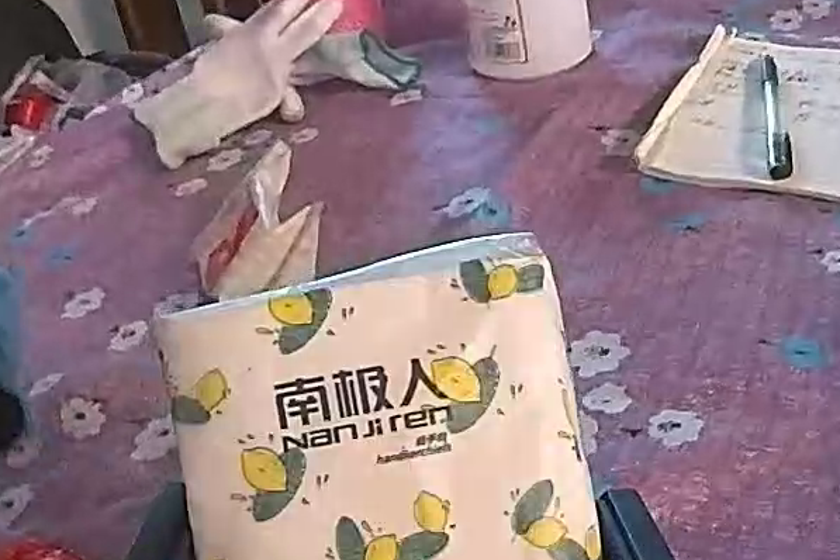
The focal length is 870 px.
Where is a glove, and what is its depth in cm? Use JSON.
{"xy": [239, 78], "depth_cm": 54.1}
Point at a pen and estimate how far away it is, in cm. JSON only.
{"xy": [771, 78], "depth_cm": 45.6}
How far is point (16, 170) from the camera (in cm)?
57.5
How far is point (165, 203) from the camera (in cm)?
49.5
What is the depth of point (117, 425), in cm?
32.8
